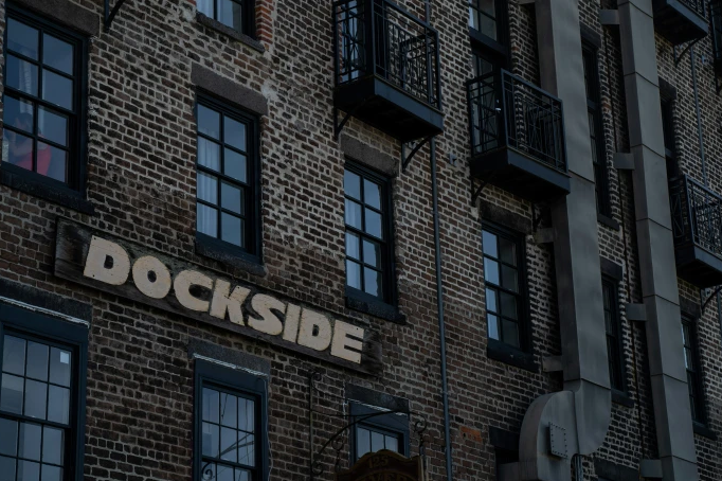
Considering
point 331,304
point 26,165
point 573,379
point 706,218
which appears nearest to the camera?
point 26,165

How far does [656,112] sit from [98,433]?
47.4 feet

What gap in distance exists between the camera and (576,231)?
75.1 feet

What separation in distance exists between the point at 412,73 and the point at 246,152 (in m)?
3.31

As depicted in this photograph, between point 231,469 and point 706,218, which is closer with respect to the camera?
point 231,469

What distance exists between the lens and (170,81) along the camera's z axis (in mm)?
17203

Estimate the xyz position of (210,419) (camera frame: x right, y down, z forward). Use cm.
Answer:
(-166, 196, 1648)

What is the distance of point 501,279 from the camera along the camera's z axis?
22112mm

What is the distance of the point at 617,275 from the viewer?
24521 millimetres

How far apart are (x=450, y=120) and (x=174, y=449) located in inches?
310

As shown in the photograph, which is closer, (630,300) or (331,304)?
(331,304)

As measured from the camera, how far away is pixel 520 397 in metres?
21.4

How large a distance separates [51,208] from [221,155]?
304 cm

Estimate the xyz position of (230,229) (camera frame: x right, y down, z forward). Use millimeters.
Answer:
(-1540, -131, 17690)

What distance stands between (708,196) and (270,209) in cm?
1165

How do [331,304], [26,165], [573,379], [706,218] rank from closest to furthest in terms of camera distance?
[26,165]
[331,304]
[573,379]
[706,218]

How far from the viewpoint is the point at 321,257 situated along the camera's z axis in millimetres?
18590

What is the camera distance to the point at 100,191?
1588cm

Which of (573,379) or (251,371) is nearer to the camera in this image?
(251,371)

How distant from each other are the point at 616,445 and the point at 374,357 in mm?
5961

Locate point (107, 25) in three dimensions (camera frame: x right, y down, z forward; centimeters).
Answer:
(-279, -236, 1654)

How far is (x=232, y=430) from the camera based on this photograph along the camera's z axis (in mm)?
16704

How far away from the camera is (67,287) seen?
49.8ft
